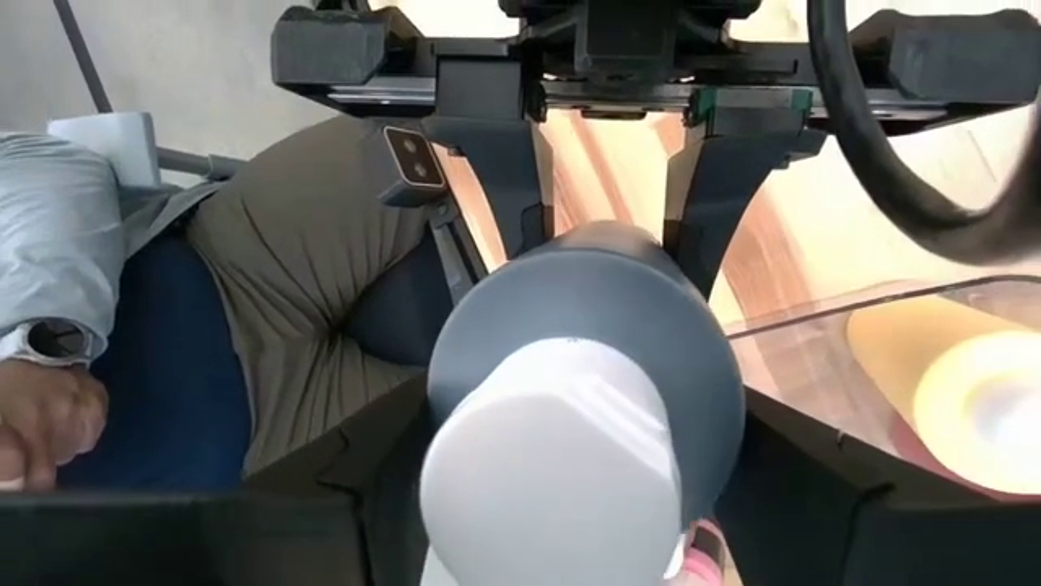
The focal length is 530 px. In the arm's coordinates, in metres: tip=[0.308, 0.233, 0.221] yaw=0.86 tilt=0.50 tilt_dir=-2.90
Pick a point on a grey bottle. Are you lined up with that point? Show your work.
Grey bottle: pixel (588, 341)
Where the gripper would land: (571, 385)
Gap right in the image ≈ 0.013 m
Gap up in the image ≈ 0.014 m
Image right, in the arm's axes = (cos(yaw), sin(yaw)) = (cos(0.86), sin(0.86)) = (0.652, 0.758)
Image up, in the arm's axes = (-sin(yaw), cos(yaw)) = (-0.758, 0.652)
Move = gap right × image right + gap up × image up = 0.013 × (0.652, 0.758) + 0.014 × (-0.758, 0.652) = (-0.002, 0.019) m
Target = tip + move = (0.308, 0.233) + (-0.002, 0.019) = (0.306, 0.252) m
Length of the move = √((-0.002)² + 0.019²) = 0.019 m
Lined up (within 0.02 m)? 0.019 < 0.02, so yes
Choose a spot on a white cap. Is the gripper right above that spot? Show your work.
White cap: pixel (553, 432)
Where the gripper would land: (571, 385)
Gap right in the image ≈ 0.014 m (as if seen from straight overhead; perspective puts the point's pixel left of the landing spot)
Gap up in the image ≈ 0.007 m (as if seen from straight overhead; perspective puts the point's pixel below the landing spot)
Image right, in the arm's axes = (cos(yaw), sin(yaw)) = (cos(0.86), sin(0.86)) = (0.652, 0.758)
Image up, in the arm's axes = (-sin(yaw), cos(yaw)) = (-0.758, 0.652)
Move = gap right × image right + gap up × image up = 0.014 × (0.652, 0.758) + 0.007 × (-0.758, 0.652) = (0.004, 0.015) m
Target = tip + move = (0.308, 0.233) + (0.004, 0.015) = (0.312, 0.248) m
Length of the move = √(0.004² + 0.015²) = 0.016 m
Lined up (within 0.02 m)? 0.016 < 0.02, so yes
